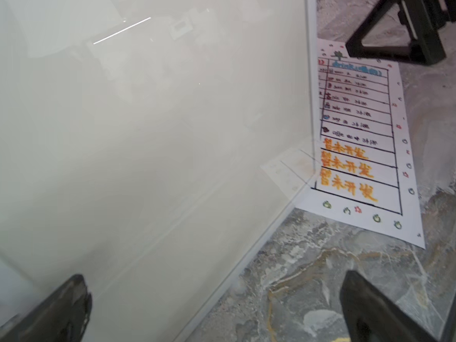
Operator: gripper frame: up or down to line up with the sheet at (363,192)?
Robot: Down
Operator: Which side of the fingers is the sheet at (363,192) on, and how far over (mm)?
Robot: Right by 151 millimetres
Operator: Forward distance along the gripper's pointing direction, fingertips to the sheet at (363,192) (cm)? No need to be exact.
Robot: 15 centimetres
